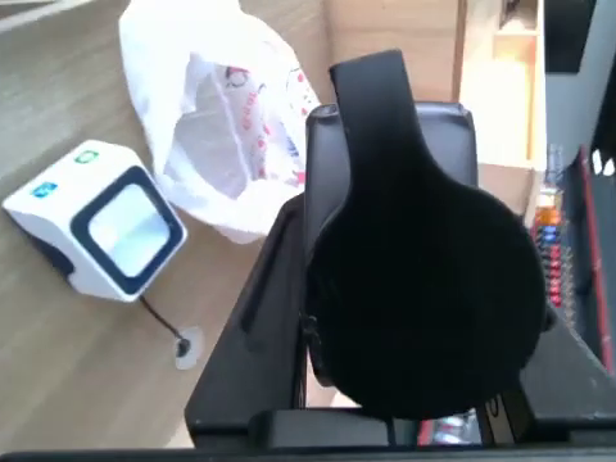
Edge to edge, how wide is the scanner?
(A) 0.053 meters
(B) 0.199 meters
(C) 0.027 meters
(D) 0.103 meters

(D) 0.103 meters

Tell me how far into the scene the packet sits, measured from the camera.
(A) 0.762 meters
(B) 0.533 meters

(B) 0.533 meters

What's the straight distance from the packet over to the shopping bag?
(A) 0.164 meters
(B) 0.084 meters

(B) 0.084 meters

